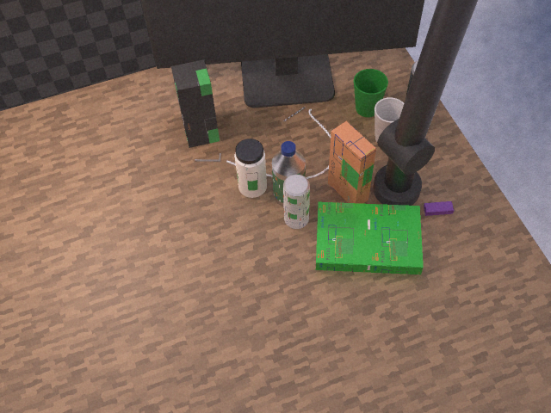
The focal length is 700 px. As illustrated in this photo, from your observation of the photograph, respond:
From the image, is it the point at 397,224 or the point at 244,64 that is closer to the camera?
the point at 397,224

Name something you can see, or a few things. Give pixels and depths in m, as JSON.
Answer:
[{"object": "box", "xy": [196, 102], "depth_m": 1.489}, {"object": "book", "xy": [369, 238], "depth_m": 1.429}]

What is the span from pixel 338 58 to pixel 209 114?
0.412 meters

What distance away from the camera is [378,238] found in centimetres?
142.9

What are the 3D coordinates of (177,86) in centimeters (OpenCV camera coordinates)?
(-20.4, -25.0, 144.8)

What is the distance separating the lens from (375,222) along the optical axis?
1.450 metres

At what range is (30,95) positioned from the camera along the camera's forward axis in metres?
1.957

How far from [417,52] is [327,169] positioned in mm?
1254

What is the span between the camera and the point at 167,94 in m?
1.700

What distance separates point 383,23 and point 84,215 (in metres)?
0.796

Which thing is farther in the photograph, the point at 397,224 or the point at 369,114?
the point at 369,114

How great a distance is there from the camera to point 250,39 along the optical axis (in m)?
1.587

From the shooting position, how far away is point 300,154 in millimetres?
1423

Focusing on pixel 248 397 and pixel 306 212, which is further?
pixel 306 212

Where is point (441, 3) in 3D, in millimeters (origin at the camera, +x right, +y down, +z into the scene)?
(265, -325, 1112)

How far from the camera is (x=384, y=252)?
141.1 centimetres

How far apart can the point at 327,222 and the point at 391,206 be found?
14.1 cm

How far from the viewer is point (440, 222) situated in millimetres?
1483
